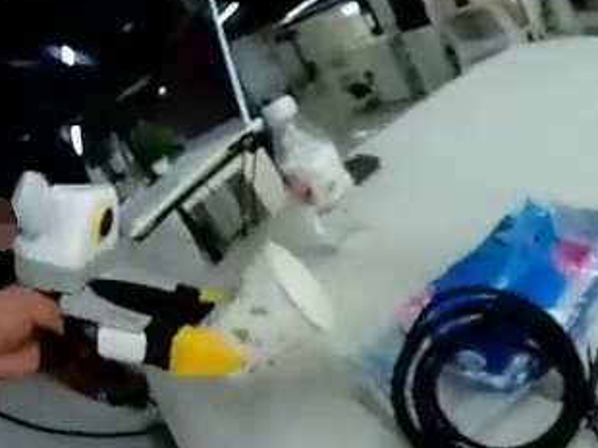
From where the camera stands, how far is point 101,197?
0.26 meters

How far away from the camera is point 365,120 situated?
161.19 inches

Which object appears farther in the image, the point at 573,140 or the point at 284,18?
the point at 284,18

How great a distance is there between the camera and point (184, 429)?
0.34m

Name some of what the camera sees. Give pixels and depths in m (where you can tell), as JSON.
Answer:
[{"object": "water bottle", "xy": [309, 167]}, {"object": "coiled black cable", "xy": [494, 381]}, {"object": "cup", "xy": [267, 313], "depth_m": 0.252}, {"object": "blue packet", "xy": [527, 275], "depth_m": 0.229}]

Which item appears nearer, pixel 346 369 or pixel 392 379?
pixel 392 379

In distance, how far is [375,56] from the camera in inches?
157.10

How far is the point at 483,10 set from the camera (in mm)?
2310

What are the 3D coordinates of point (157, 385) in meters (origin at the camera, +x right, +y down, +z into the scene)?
(-0.178, 0.183, 0.445)

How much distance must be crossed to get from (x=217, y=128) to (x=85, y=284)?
0.49m

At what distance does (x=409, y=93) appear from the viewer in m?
3.94

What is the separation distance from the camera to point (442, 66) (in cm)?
326.1

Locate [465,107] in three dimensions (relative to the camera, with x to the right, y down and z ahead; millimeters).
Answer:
(295, -226, 690)

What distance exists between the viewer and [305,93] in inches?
200.84

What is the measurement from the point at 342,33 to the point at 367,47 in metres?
0.79

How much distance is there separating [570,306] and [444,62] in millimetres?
3511

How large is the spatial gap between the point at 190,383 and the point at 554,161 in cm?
46.7

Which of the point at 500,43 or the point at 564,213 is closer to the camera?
the point at 564,213
